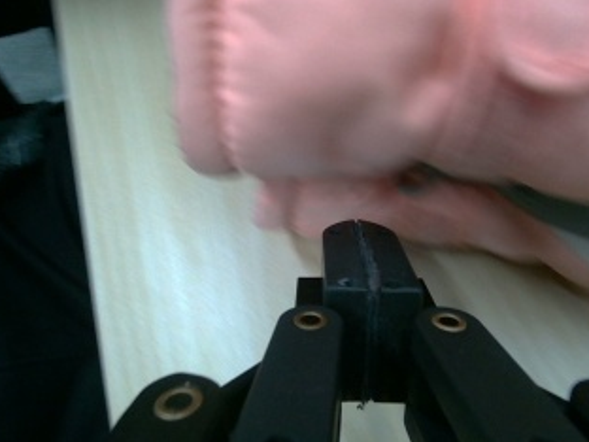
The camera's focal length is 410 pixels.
Is the spot at pixel (x=406, y=189) more in the foreground than the spot at pixel (x=50, y=206)? Answer in JSON. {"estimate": true}
The spot at pixel (x=227, y=263) — depth? (in centimeters) Answer in JSON. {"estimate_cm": 14.2}
Checking: how far is the spot at pixel (x=418, y=242) from my camera right now? (in centimeters) Answer in JSON. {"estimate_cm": 11.0}
What's the distance to the spot at pixel (x=70, y=388) from the camera position? (in centimeters) Answer in JSON. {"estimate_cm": 21.6}
Is the spot at pixel (x=437, y=193) at a shallower depth than the spot at pixel (x=104, y=203)? Answer in JSON. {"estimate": true}
What's the straight distance from the spot at pixel (x=437, y=193) over to the spot at pixel (x=104, y=203)? (in centimeters) Answer in JSON. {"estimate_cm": 12.7}
